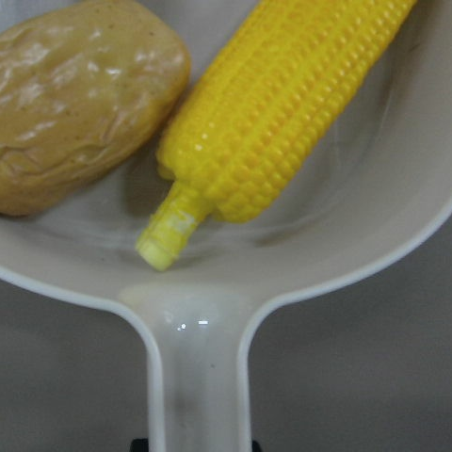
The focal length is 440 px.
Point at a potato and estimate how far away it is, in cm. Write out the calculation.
Pixel: (66, 93)
Endpoints: (17, 26), (106, 172)
Apparent size = sqrt((106 - 17)**2 + (172 - 26)**2) = 171 px
Real size ~ 5.6 cm
Depth = focal length * real size / apparent size = 440 * 5.6 / 171 = 14.4 cm
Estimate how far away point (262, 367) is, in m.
0.202
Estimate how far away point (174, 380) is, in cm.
13.5
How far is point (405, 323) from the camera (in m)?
0.209
